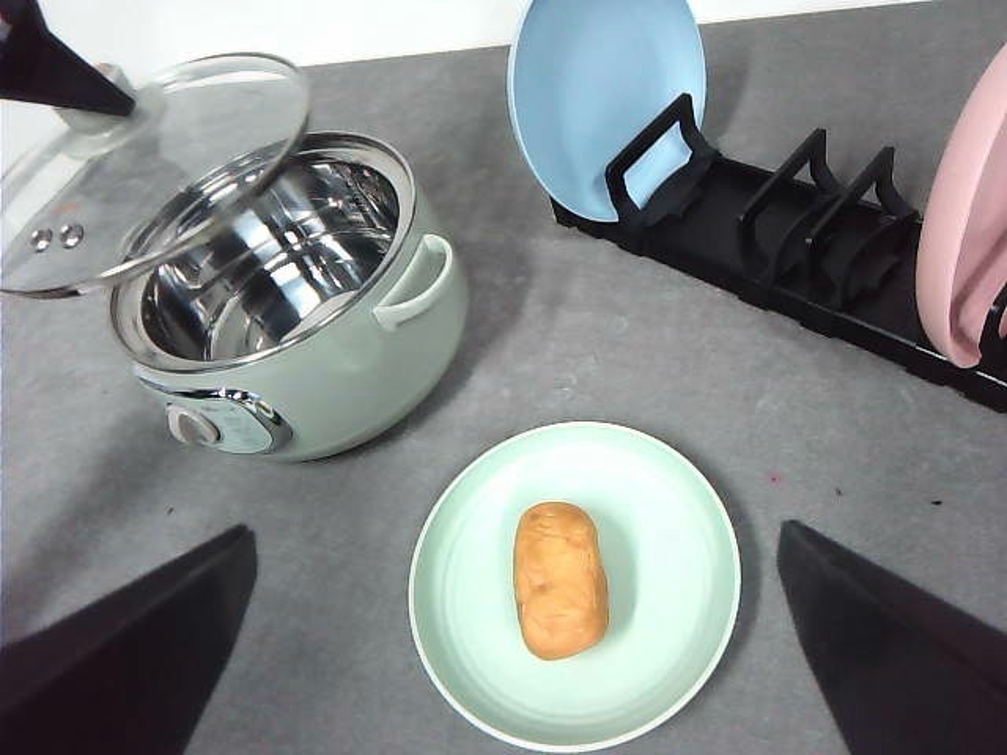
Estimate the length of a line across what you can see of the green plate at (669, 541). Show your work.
Real span ~ 19.8 cm
Edges: (408, 587), (740, 587)
Span in the image = 740 - 408 = 332 px
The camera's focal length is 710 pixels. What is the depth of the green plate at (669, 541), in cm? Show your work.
Distance from the camera = focal length * real span / span in the image = 710 * 19.8 / 332 = 42.3 cm
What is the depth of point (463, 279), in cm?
53.5
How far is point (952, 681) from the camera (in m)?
0.075
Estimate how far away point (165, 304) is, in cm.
53.9
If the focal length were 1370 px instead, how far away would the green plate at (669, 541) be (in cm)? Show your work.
Distance from the camera = focal length * real span / span in the image = 1370 * 19.8 / 332 = 81.7 cm
